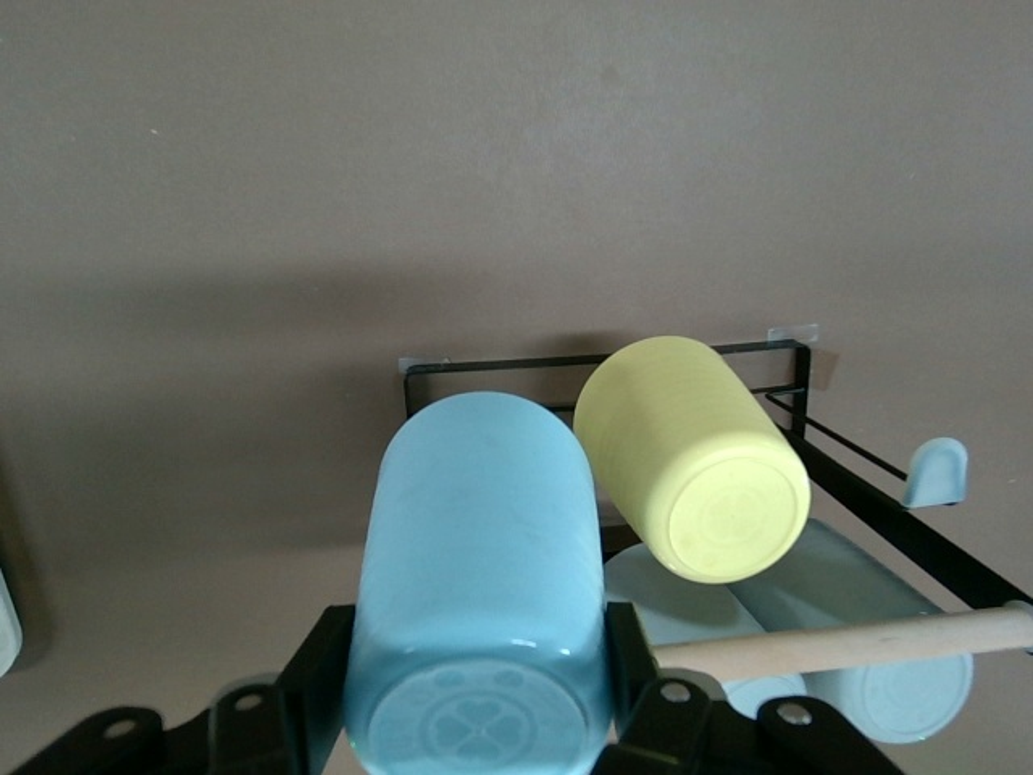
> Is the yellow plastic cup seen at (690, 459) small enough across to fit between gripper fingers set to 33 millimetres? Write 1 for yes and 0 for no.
0
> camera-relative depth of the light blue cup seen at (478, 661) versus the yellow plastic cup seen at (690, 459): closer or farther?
closer
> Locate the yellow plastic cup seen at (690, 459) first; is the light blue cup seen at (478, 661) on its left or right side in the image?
left
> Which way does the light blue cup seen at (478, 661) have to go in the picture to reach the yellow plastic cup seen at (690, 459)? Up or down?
up
